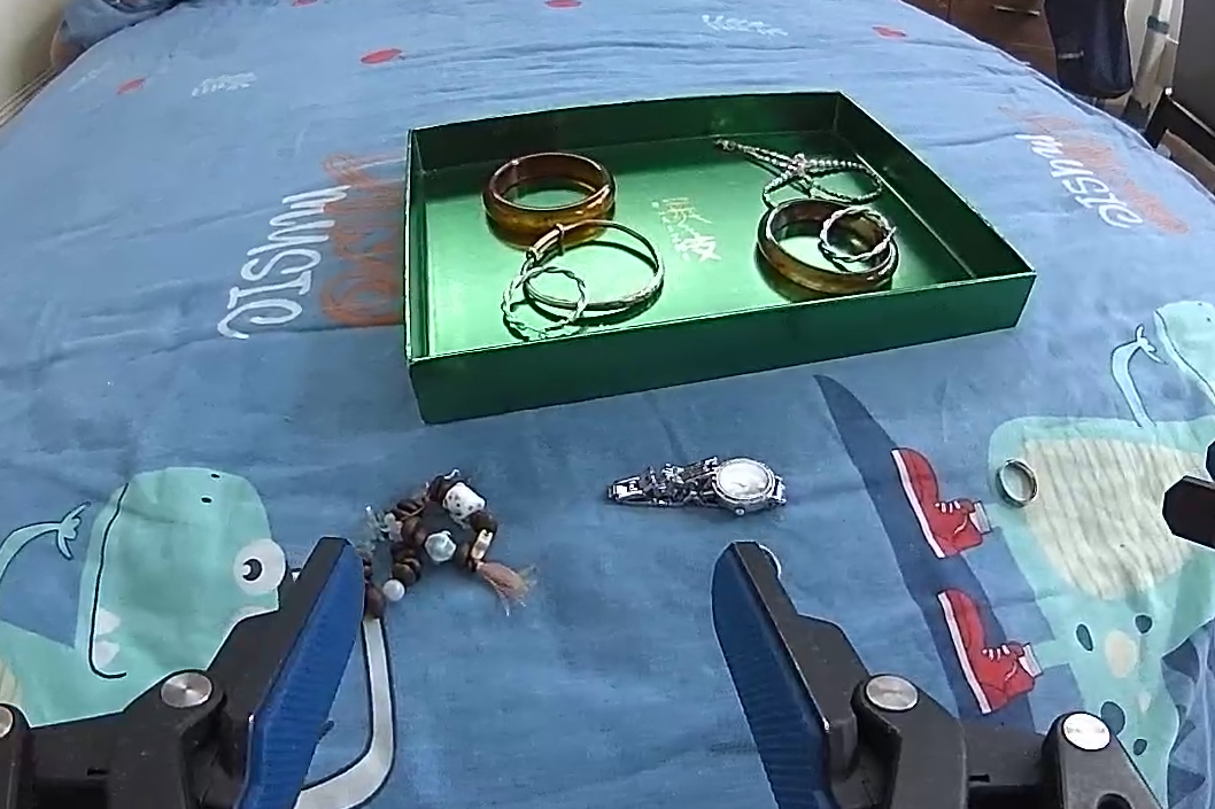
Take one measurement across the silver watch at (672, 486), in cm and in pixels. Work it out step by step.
Real size: about 6.5 cm
Edges: (610, 486), (784, 486)
Size in the image = 784 - 610 = 174 px
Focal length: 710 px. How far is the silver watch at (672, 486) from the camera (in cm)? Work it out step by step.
Depth = focal length * real size / size in the image = 710 * 6.5 / 174 = 26.5 cm
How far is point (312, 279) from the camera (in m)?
0.37
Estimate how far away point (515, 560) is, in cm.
24.5
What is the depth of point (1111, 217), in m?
0.37
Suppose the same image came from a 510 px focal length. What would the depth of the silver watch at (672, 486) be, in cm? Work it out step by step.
Depth = focal length * real size / size in the image = 510 * 6.5 / 174 = 19.1 cm
